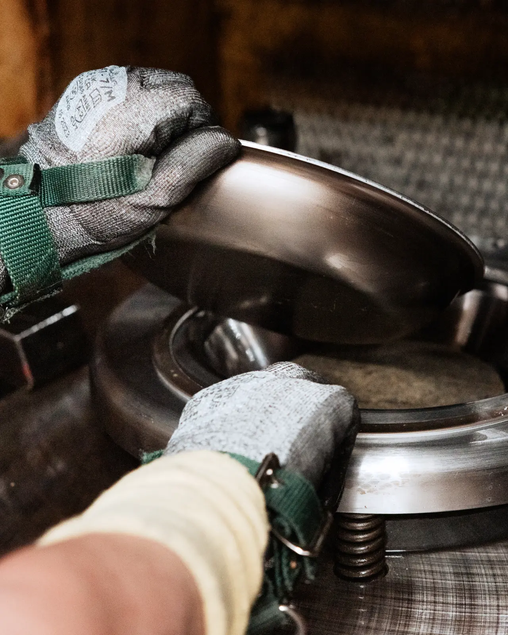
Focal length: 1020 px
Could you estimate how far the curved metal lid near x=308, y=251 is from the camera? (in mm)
approximately 635 millimetres
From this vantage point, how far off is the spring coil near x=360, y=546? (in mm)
approximately 616 millimetres
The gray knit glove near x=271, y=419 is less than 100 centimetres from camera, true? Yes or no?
yes
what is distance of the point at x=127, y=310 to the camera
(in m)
approximately 0.834 metres
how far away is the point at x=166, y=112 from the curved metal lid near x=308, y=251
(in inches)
approximately 4.8 inches
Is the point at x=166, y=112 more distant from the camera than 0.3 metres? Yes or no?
yes
